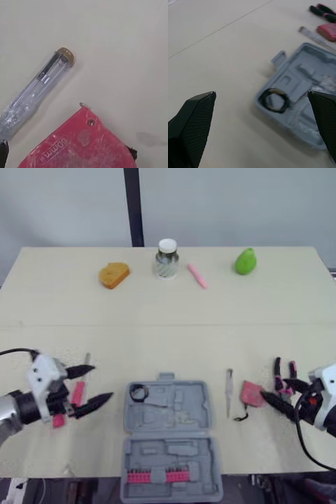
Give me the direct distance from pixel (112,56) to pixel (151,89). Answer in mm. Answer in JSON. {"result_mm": 35}
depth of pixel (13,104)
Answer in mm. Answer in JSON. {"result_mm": 182}
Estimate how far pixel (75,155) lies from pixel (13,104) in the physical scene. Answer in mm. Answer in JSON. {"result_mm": 56}
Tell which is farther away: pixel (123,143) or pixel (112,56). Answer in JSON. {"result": "pixel (112,56)"}
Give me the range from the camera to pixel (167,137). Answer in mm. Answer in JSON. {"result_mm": 158}
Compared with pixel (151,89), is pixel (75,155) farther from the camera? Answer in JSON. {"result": false}
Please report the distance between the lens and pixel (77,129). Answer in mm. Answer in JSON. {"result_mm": 159}
